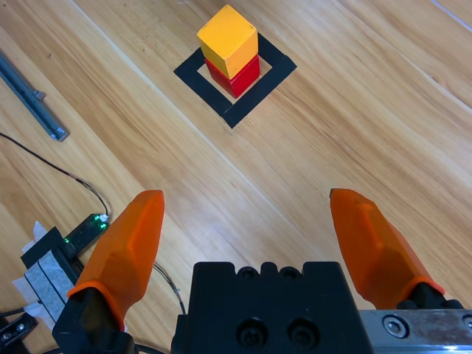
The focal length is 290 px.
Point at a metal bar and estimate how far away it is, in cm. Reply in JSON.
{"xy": [29, 96], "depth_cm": 34.6}
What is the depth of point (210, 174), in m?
0.323
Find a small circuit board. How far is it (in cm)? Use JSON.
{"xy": [80, 231], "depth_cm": 32.1}
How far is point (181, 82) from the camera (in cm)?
34.0
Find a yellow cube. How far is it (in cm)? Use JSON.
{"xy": [227, 32], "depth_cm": 25.5}
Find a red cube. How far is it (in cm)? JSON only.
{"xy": [238, 76], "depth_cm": 29.5}
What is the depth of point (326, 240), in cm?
30.1
